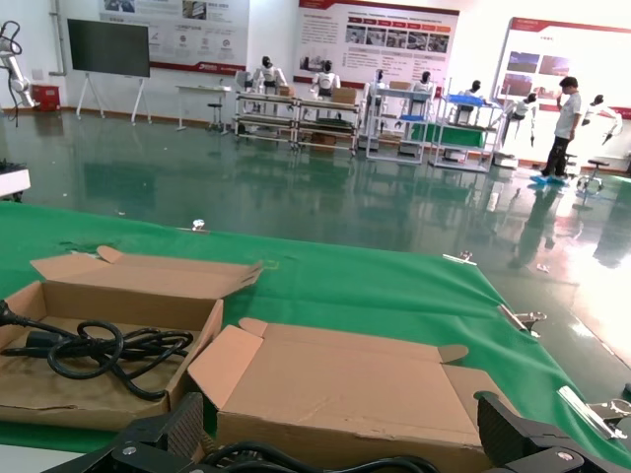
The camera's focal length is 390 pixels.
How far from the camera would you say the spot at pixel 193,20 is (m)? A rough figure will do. 5.6
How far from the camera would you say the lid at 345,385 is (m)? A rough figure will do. 0.4
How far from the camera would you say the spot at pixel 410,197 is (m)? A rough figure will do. 4.2
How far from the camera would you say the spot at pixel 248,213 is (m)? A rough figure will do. 3.3
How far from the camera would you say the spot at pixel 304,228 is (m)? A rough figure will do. 3.1
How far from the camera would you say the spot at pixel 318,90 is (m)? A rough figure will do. 5.6
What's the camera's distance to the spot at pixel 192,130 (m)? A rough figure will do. 6.0
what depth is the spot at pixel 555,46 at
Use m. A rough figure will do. 5.5
